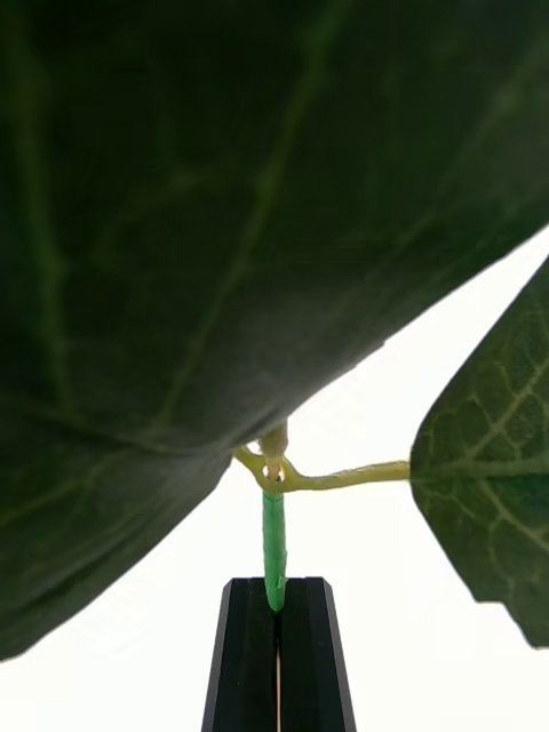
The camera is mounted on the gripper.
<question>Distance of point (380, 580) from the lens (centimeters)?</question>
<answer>About 35.6 centimeters.</answer>
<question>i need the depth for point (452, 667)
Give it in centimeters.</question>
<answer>About 32.1 centimeters.</answer>
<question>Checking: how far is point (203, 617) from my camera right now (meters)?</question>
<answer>About 0.401 meters.</answer>
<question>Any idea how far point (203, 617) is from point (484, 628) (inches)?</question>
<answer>About 9.1 inches.</answer>
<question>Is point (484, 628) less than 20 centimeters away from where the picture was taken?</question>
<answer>No.</answer>
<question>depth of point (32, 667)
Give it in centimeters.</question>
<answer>About 45.3 centimeters.</answer>
